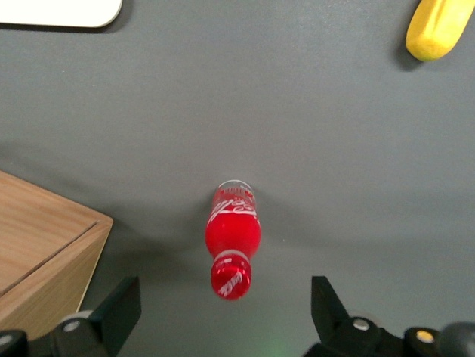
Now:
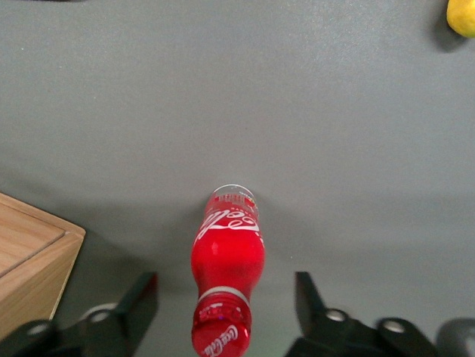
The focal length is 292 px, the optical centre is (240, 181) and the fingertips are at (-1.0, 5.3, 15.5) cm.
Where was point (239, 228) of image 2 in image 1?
[241, 212]
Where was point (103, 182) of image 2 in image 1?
[127, 179]
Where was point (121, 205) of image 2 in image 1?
[142, 198]
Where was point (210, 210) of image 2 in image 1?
[217, 200]
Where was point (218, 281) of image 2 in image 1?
[227, 247]
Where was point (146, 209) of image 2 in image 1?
[164, 201]
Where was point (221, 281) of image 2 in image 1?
[229, 247]
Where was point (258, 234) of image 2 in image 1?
[256, 217]
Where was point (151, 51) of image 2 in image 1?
[167, 72]
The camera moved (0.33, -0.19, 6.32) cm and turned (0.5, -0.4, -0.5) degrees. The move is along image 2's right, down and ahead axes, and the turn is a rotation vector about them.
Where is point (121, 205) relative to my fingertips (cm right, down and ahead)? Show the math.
In image 1: (142, 198)
Lens distortion: small
Without the rotation = (142, 198) rotated by (-0.5, 0.4, 0.5) degrees = (144, 200)
Parallax in x = 144 − 121 = 23 px
Pixels from centre = 144 − 240 = -96 px
Depth = (focal length × move right − pixels from centre × move ahead) ÷ parallax = (292 × 0.33 − (-96) × 6.32) ÷ 23 = (96.36 − (-606.72)) ÷ 23 = 703.08 ÷ 23 = 30.6 cm
Right of the camera = (x − centre x) × depth ÷ focal length = (121 − 240) × 30.6 ÷ 292 = -12.5 cm
Down from the camera = (y − centre y) × depth ÷ focal length = (205 − 181) × 30.6 ÷ 292 = 2.5 cm
From the fingertips = (right, down, depth) − fingertips = (-12.5, 2.5, 30.6) − (-1.0, 5.3, 15.5) = (-11.5, -2.8, 15.1) cm
Between the fingers? no
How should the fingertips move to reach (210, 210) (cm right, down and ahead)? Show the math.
In image 1: (217, 200)
Lens distortion: small
Without the rotation = (217, 200) rotated by (-0.5, 0.4, 0.5) degrees = (219, 202)
Parallax in x = 219 − 210 = 9 px, too small to triangulate
Depth ≈ 24.3 cm
Right of the camera = (x − centre x) × depth ÷ focal length = (210 − 240) × 24.3 ÷ 292 = -2.5 cm
Down from the camera = (y − centre y) × depth ÷ focal length = (210 − 181) × 24.3 ÷ 292 = 2.4 cm
From the fingertips = (right, down, depth) − fingertips = (-2.5, 2.4, 24.3) − (-1.0, 5.3, 15.5) = (-1.5, -2.9, 8.8) cm
Between the fingers? no
